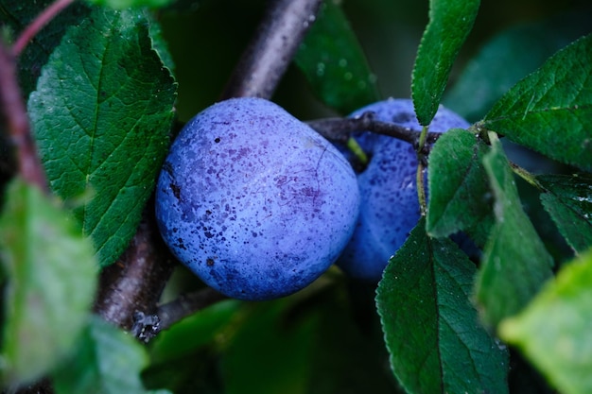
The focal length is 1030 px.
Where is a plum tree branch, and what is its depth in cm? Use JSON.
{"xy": [368, 125], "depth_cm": 19.6}
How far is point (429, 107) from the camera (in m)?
0.174
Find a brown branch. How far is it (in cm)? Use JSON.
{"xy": [135, 276], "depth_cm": 18.9}
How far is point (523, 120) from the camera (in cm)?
17.1
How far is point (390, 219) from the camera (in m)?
0.199
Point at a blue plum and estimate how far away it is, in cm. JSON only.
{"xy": [254, 200], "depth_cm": 17.4}
